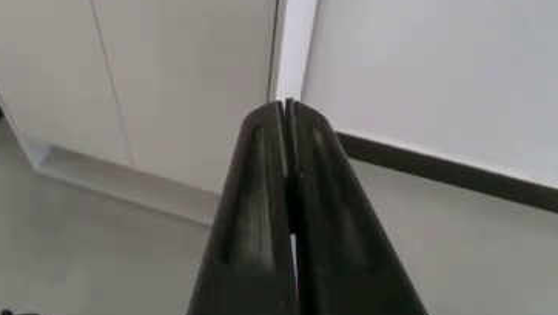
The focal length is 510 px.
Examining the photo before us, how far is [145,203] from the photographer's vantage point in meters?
1.128

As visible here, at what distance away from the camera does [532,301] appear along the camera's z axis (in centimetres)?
105.7

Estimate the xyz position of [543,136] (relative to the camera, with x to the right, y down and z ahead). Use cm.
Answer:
(53.9, -4.4, 107.4)

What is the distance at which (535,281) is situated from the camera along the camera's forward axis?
1.080 metres

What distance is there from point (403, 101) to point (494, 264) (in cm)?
39.1

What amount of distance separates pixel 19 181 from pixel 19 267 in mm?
215

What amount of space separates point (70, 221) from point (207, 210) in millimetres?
309

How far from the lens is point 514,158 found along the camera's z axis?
114.7cm

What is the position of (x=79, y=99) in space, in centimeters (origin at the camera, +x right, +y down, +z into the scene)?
(-36.0, -10.4, 88.6)

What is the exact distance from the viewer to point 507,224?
1144mm

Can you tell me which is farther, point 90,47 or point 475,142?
point 475,142

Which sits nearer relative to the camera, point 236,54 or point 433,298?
point 236,54

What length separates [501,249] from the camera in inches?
43.82

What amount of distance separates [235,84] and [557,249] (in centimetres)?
81.5

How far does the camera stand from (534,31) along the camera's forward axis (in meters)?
0.891

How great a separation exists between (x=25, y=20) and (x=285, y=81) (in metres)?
0.413

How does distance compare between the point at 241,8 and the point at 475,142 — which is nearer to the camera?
the point at 241,8

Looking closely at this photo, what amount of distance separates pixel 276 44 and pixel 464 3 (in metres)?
0.411

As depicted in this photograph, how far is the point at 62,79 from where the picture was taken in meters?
0.852

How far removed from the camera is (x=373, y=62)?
1.037 metres

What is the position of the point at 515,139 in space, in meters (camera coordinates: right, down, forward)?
(0.497, -0.038, 1.104)
